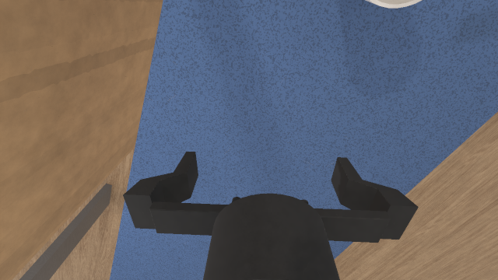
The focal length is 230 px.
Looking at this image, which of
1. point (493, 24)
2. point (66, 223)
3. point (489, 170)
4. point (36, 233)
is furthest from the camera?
point (66, 223)

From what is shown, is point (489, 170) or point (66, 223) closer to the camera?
point (489, 170)

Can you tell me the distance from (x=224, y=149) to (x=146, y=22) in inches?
31.42

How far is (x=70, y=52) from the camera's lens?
23.28 inches

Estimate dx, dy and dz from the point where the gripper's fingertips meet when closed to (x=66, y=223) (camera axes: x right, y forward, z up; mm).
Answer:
(-1587, 1790, -702)

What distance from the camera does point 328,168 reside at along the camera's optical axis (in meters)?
0.427

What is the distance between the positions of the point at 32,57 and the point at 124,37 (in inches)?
14.81

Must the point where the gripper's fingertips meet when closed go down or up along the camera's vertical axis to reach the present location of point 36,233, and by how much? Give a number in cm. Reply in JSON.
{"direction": "down", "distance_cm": 29.2}

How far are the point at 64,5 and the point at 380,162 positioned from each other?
2.477 ft

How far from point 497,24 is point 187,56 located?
41.8 cm

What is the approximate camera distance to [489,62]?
1.041 feet

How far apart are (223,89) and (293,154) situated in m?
0.171

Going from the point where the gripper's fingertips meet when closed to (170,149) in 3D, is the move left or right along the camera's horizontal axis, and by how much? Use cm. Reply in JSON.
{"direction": "left", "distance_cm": 16.0}

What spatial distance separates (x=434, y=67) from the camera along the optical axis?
1.068 ft

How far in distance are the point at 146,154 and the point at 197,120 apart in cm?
13.3

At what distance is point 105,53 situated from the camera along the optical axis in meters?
0.739

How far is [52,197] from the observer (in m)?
0.767

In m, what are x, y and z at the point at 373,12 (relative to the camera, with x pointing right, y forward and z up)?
(0.162, 0.297, 0.166)

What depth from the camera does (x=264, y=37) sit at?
32.0 centimetres

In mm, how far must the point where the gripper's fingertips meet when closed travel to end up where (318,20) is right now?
239

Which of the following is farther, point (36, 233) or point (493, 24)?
point (36, 233)

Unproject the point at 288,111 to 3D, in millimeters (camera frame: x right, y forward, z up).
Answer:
(65, 374, 47)

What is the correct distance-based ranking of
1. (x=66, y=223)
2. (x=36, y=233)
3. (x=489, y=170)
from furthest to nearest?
(x=66, y=223), (x=489, y=170), (x=36, y=233)

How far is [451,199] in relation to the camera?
1.555m

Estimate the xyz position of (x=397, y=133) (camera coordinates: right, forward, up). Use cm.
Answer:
(24.9, 38.2, 1.1)

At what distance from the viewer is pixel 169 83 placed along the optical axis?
0.363 meters

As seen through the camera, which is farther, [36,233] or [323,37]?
[36,233]
